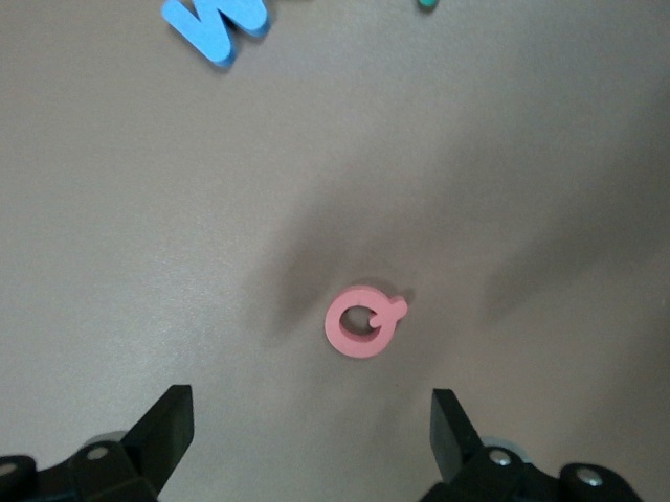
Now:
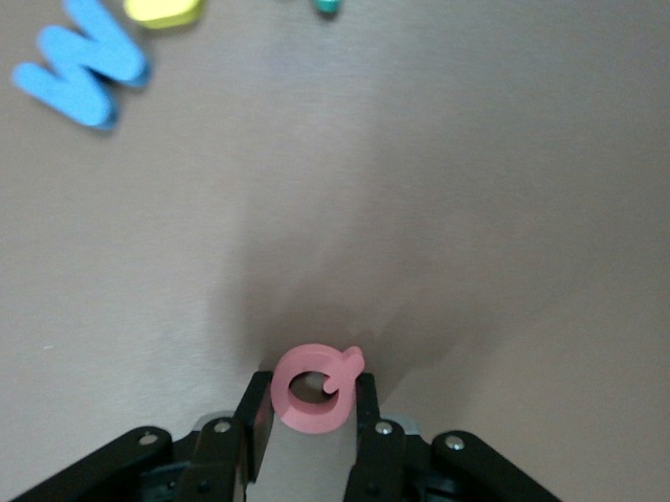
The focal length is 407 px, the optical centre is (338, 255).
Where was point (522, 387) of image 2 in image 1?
[514, 352]
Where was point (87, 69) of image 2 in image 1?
[220, 14]
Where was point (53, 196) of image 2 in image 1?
[167, 113]
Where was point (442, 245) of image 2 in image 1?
[475, 219]
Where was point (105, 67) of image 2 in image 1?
[235, 15]
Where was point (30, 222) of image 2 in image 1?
[144, 131]
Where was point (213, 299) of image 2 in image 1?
[278, 225]
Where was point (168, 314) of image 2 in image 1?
[238, 230]
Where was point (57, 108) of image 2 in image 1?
[186, 41]
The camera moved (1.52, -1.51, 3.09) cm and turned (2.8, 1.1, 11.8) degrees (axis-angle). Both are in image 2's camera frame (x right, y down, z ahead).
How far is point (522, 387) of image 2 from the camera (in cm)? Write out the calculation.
In image 1: (514, 352)
Lens distortion: small
With the camera's turn undone = (514, 352) rotated by (-2.8, -1.1, -11.8) degrees = (525, 335)
Disparity in y = 335 - 387 = -52 px
Pixels from centre = 335 - 255 = 80 px
Depth = (focal length · move down - pixels from centre · move ahead) / disparity = (407 · (-1.51) - 80 · 3.09) / (-52) = (-614.57 - 247.2) / (-52) = -861.77 / (-52) = 16.6 cm
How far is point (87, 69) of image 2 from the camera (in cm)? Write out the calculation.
In image 1: (220, 14)
Lens distortion: small
With the camera's turn undone = (220, 14) rotated by (-2.8, -1.1, -11.8) degrees = (171, 68)
Disparity in x = 171 - 87 = 84 px
Pixels from centre = 171 - 338 = -167 px
Depth = (focal length · move right - pixels from centre · move ahead) / disparity = (407 · 1.52 - (-167) · 3.09) / 84 = (618.64 - (-516.03)) / 84 = 1134.67 / 84 = 13.5 cm
